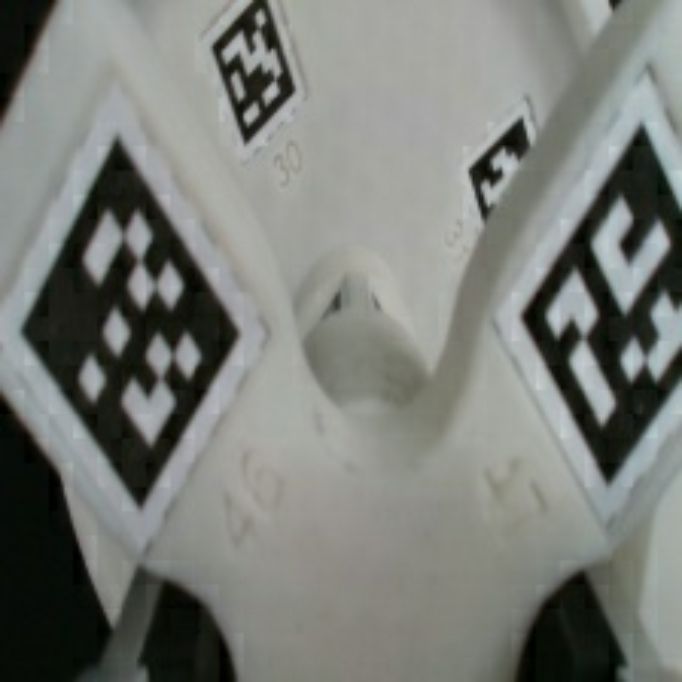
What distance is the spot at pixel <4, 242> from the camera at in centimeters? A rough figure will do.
5 centimeters

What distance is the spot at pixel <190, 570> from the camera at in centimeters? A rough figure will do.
6 centimeters

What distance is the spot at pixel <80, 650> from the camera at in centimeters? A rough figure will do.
20 centimeters

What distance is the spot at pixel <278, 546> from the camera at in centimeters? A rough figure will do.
6 centimeters

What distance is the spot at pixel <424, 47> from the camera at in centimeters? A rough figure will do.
16 centimeters

